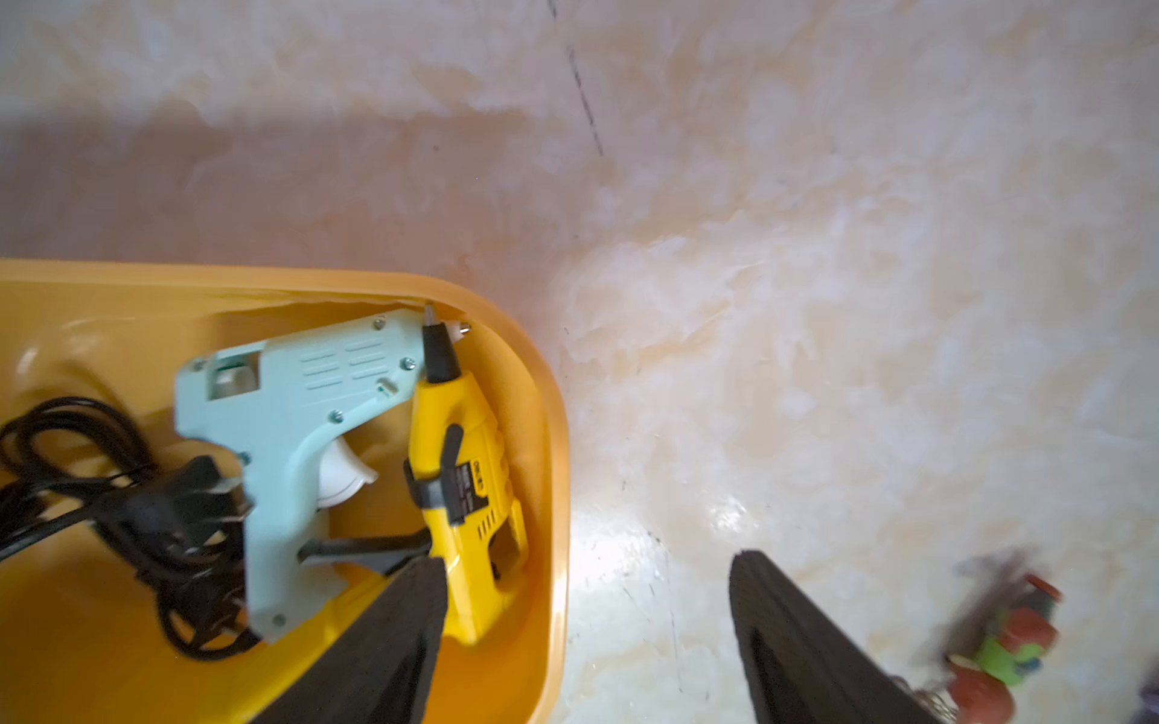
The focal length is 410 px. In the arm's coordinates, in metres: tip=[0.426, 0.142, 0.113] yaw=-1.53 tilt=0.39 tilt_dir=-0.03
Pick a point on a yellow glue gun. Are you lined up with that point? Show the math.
Yellow glue gun: at (477, 406)
Going straight down, the gripper lands at: (578, 452)
Offset right in the image ≈ -0.040 m
Offset up in the image ≈ 0.028 m
Image right, in the arm's axes = (cos(yaw), sin(yaw)) = (cos(-1.53), sin(-1.53)) = (0.041, -0.999)
Image up, in the arm's axes = (-sin(yaw), cos(yaw)) = (0.999, 0.041)
Move = offset right × image right + offset up × image up = -0.040 × (0.041, -0.999) + 0.028 × (0.999, 0.041) = (0.026, 0.041) m
Goal = tip + move = (0.426, 0.142) + (0.026, 0.041) = (0.452, 0.183) m
Distance to move = √(0.026² + 0.041²) = 0.049 m
Lined up (within 0.02 m)? 0.049 ≥ 0.02, so no
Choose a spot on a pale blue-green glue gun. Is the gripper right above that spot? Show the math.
Pale blue-green glue gun: at (294, 401)
Going straight down, the gripper lands at: (578, 452)
Offset right in the image ≈ -0.109 m
Offset up in the image ≈ 0.029 m
Image right, in the arm's axes = (cos(yaw), sin(yaw)) = (cos(-1.53), sin(-1.53)) = (0.041, -0.999)
Image up, in the arm's axes = (-sin(yaw), cos(yaw)) = (0.999, 0.041)
Move = offset right × image right + offset up × image up = -0.109 × (0.041, -0.999) + 0.029 × (0.999, 0.041) = (0.025, 0.110) m
Goal = tip + move = (0.426, 0.142) + (0.025, 0.110) = (0.451, 0.252) m
Distance to move = √(0.025² + 0.110²) = 0.113 m
Lined up (within 0.02 m)? 0.113 ≥ 0.02, so no
